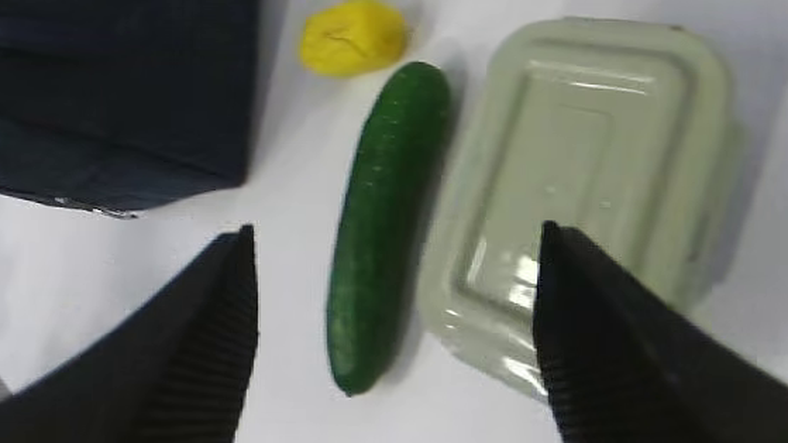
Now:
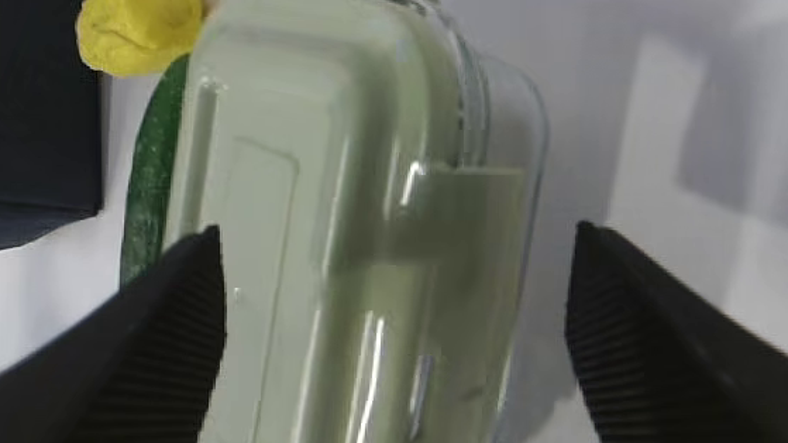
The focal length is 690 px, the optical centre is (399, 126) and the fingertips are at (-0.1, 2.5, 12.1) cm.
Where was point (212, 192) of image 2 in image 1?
[523, 135]
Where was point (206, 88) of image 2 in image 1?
[526, 73]
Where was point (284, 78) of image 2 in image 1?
[614, 68]
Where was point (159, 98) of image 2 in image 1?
[398, 88]
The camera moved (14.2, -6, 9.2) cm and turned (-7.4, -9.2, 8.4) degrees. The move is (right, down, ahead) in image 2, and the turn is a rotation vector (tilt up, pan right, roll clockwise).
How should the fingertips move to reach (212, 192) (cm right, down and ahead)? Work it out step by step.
Same point in image 1: (523, 135)
Lens distortion: small
With the camera's turn undone = (523, 135) rotated by (7.4, 9.2, -8.4) degrees = (636, 16)
Parallax in x = 636 - 212 = 424 px
Pixels from centre = 636 - 399 = 237 px
Depth = (focal length · move right - pixels from centre · move ahead) / parallax = (690 · 14.2 - 237 · 9.2) / 424 = (9798 - 2180.4) / 424 = 7617.6 / 424 = 18.0 cm
Right of the camera = (x - centre x) · depth / focal length = (212 - 399) · 18.0 / 690 = -4.9 cm
Down from the camera = (y - centre y) · depth / focal length = (192 - 126) · 18.0 / 690 = 1.7 cm
Offset = (right, down, depth) - fingertips = (-4.9, 1.7, 18.0) - (-0.1, 2.5, 12.1) = (-4.8, -0.8, 5.9) cm
Would the fingertips close on that exact spot? no
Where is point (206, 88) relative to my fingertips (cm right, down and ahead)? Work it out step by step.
Same point in image 1: (526, 73)
Lens distortion: small
With the camera's turn undone = (526, 73) rotated by (7.4, 9.2, -8.4) degrees = (632, -50)
Parallax in x = 632 - 206 = 426 px
Pixels from centre = 632 - 399 = 233 px
Depth = (focal length · move right - pixels from centre · move ahead) / parallax = (690 · 14.2 - 233 · 9.2) / 426 = (9798 - 2143.6) / 426 = 7654.4 / 426 = 18.0 cm
Right of the camera = (x - centre x) · depth / focal length = (206 - 399) · 18.0 / 690 = -5.0 cm
Down from the camera = (y - centre y) · depth / focal length = (88 - 126) · 18.0 / 690 = -1.0 cm
Offset = (right, down, depth) - fingertips = (-5.0, -1.0, 18.0) - (-0.1, 2.5, 12.1) = (-4.9, -3.5, 5.9) cm
Would the fingertips close on that exact spot? no
